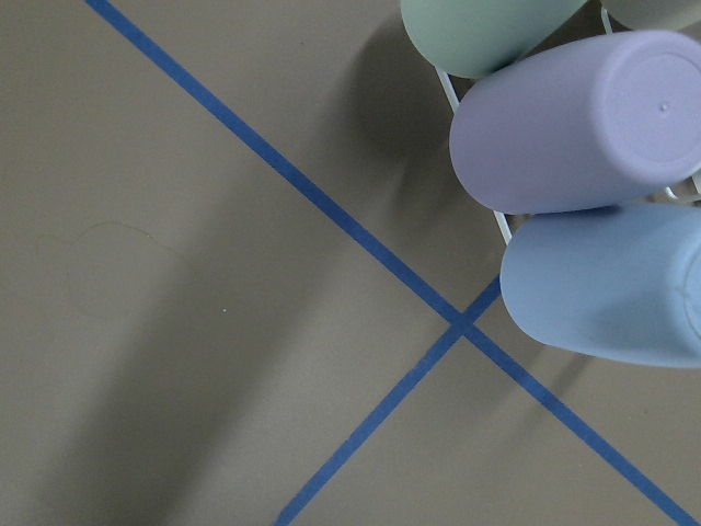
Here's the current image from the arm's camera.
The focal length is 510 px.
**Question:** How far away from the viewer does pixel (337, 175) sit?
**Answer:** 32.6 centimeters

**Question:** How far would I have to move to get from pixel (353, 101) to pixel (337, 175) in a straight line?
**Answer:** 4.8 centimeters

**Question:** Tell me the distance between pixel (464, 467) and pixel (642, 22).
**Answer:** 28.4 centimeters

